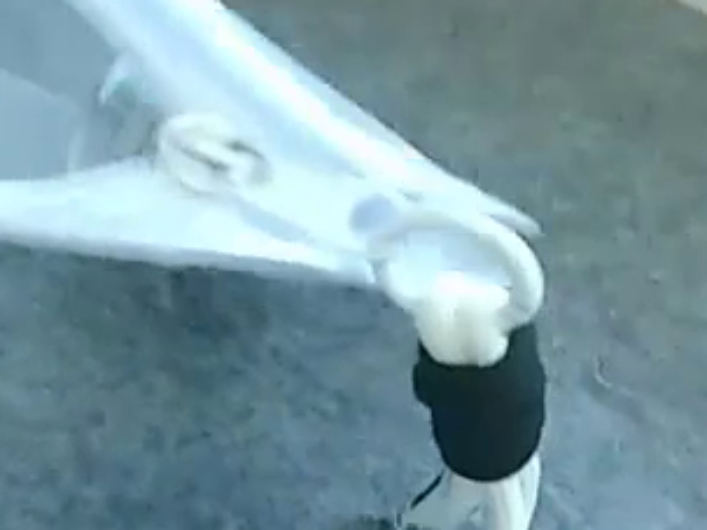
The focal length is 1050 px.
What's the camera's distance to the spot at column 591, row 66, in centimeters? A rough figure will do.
42 cm
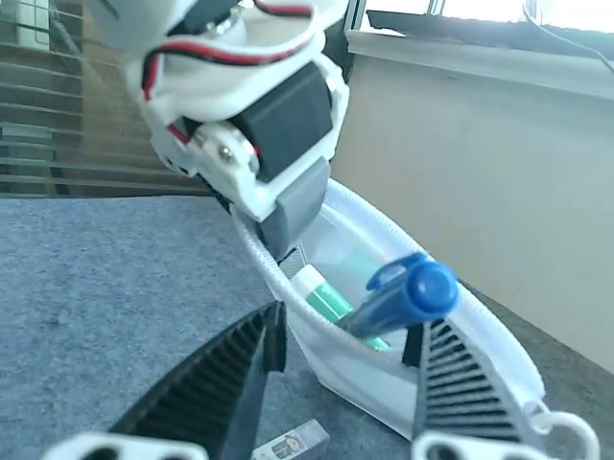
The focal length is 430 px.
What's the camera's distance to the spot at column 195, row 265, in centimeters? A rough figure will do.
45 cm
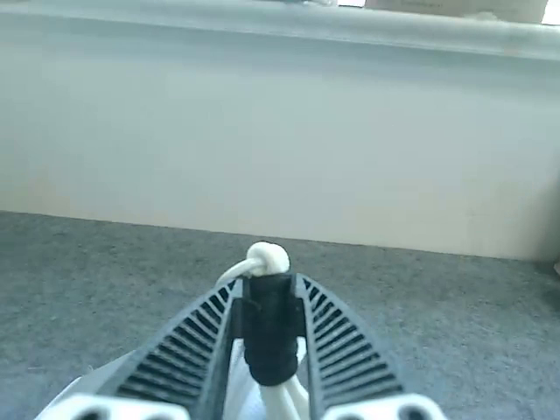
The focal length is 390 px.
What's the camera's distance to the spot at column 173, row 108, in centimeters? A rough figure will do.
45 cm
